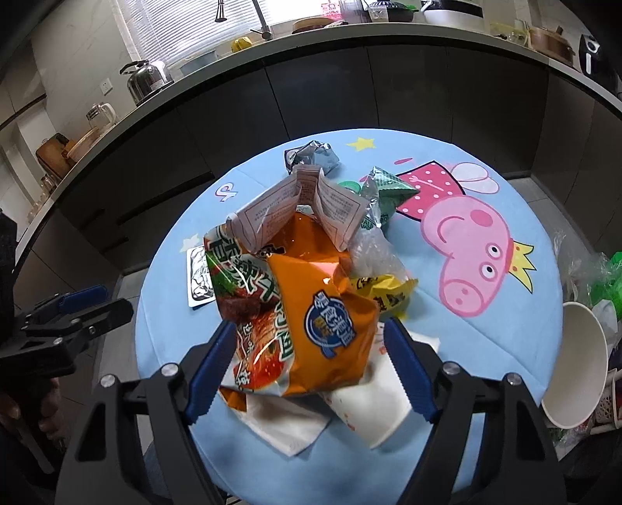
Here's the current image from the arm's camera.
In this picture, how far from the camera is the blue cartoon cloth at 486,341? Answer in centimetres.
Roughly 15.2 cm.
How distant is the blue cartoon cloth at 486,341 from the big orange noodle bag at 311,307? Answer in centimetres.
Roughly 15.4 cm.
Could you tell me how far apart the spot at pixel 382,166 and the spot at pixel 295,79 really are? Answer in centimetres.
Roughly 56.7 cm.
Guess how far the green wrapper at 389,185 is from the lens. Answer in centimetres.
Roughly 18.9 cm.
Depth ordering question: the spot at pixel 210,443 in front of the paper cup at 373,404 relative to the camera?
No.
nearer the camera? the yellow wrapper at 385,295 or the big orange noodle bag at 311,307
The big orange noodle bag.
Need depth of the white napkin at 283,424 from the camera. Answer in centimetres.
Roughly 15.3 cm.
